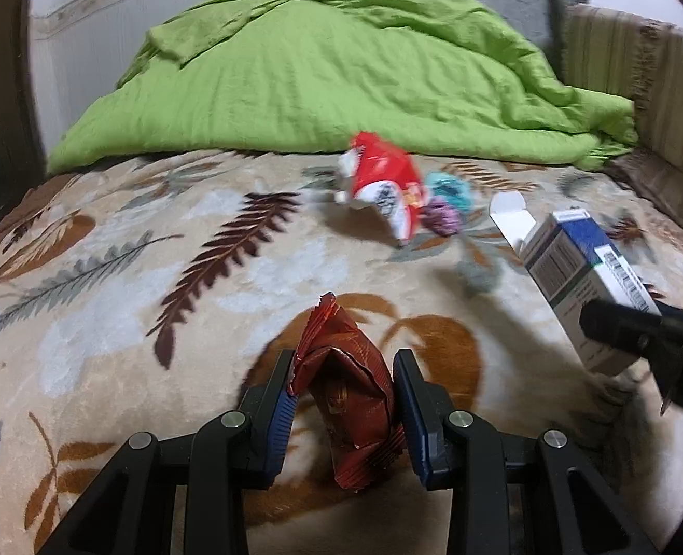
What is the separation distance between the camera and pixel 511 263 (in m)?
0.24

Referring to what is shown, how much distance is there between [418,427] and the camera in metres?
0.07

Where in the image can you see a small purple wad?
[443,219]

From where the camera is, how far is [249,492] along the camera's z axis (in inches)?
3.97

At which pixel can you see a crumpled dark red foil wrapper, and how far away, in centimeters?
(346,397), 9.5 centimeters

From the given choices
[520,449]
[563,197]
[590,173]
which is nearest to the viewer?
[520,449]

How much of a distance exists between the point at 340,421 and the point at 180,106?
52.3cm

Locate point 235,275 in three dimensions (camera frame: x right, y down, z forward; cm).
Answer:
(-7.3, -0.1, 21.1)

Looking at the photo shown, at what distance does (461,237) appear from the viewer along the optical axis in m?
0.27

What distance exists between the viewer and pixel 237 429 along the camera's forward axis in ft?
0.23

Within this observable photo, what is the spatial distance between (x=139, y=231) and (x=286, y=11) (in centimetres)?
54.4

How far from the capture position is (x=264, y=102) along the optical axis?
43.4cm

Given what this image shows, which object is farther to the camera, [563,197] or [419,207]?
[563,197]

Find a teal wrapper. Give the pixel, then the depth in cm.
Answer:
[447,189], 29.5 cm

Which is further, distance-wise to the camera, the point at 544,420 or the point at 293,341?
the point at 293,341

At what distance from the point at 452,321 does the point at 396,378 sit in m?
0.09

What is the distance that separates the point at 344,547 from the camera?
8.5 cm

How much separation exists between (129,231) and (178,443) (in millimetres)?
266

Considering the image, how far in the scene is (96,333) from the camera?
0.15 m

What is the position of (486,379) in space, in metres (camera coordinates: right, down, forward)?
(0.074, 0.052, 0.145)

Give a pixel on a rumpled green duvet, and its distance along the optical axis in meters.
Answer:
(328, 75), 0.468 meters
